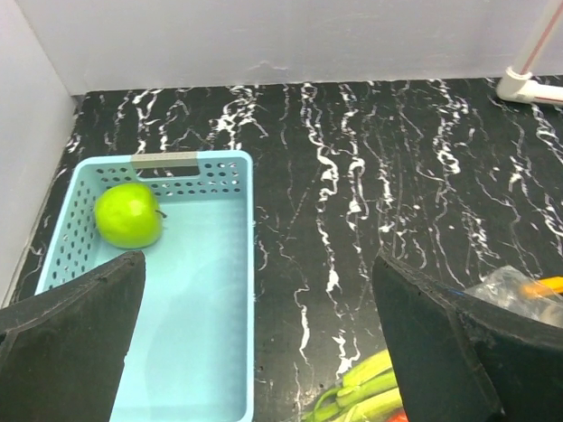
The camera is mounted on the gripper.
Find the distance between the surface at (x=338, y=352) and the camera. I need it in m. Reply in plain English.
Around 0.412 meters.
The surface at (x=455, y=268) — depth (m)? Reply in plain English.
That's 0.466 meters.
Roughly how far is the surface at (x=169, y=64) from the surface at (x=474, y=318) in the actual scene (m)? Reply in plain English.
About 0.638 meters apart.
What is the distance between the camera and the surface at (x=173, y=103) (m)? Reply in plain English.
Its depth is about 0.635 meters.
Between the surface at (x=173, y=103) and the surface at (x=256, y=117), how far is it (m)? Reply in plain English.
~0.143 meters
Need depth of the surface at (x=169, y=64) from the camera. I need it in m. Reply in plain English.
Its depth is about 0.623 meters.
